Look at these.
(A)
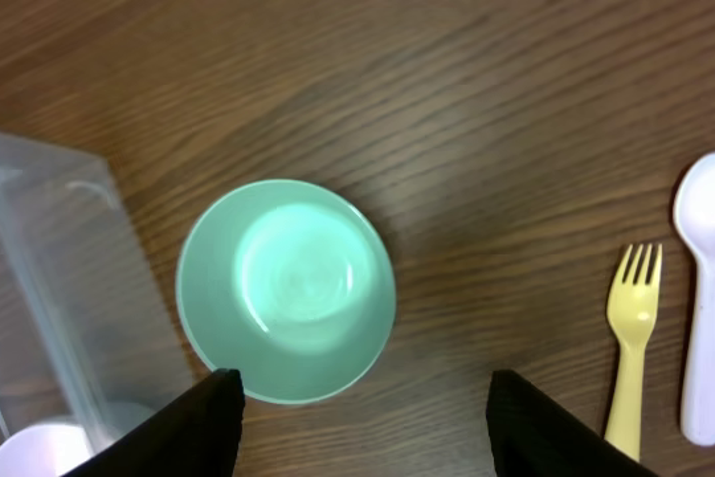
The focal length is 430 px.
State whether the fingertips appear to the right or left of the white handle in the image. Left.
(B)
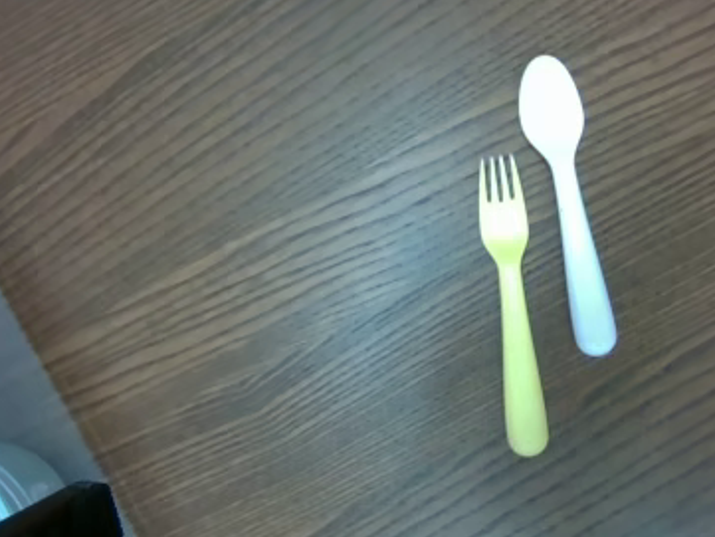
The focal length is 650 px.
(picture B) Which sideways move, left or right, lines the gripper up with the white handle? Right.
